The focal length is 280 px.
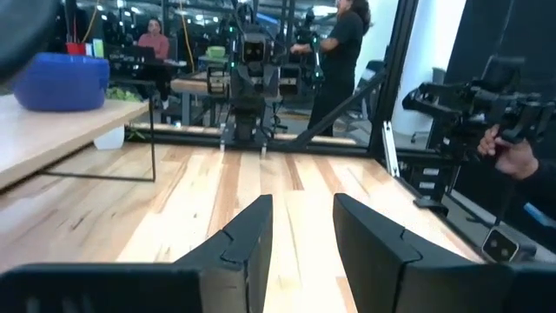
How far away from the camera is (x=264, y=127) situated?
75.1 cm

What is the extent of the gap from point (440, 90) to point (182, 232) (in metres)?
0.85

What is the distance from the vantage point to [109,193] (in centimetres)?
47.3

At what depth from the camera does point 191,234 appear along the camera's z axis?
1.288 feet

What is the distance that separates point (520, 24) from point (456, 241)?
87.98 inches

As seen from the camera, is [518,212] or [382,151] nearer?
[382,151]

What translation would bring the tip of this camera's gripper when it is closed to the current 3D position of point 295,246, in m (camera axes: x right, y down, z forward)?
(0.012, 0.102, 0.282)

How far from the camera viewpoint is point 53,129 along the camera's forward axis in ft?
0.98

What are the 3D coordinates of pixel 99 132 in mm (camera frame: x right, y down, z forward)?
(-214, -32, 331)

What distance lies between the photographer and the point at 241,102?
68.5cm

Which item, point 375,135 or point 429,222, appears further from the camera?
point 375,135

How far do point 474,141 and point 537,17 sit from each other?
5.654 ft

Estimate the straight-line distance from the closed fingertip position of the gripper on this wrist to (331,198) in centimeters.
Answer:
44.4

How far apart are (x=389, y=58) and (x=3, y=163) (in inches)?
28.94

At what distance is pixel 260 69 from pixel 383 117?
0.37m

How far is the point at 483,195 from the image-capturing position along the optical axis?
2.40m

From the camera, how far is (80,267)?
35 millimetres

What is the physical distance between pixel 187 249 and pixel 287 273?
0.434 ft

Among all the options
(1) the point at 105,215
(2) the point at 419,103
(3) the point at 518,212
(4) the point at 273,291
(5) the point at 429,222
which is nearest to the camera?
(4) the point at 273,291

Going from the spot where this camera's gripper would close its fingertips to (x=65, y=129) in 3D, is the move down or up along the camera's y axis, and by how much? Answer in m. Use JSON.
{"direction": "up", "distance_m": 0.052}

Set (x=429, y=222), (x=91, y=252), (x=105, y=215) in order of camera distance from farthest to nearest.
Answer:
(x=429, y=222) → (x=105, y=215) → (x=91, y=252)

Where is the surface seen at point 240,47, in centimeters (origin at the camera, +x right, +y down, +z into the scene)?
(-7.7, -21.8, 54.5)

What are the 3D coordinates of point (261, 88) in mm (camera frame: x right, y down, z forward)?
(-37, -143, 567)

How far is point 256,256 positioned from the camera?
0.225ft

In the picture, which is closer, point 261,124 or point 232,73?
point 232,73

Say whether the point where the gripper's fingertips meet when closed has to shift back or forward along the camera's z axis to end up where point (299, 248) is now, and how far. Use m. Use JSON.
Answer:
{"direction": "forward", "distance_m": 0.281}

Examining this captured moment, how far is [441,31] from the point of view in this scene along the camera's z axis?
130.14 inches
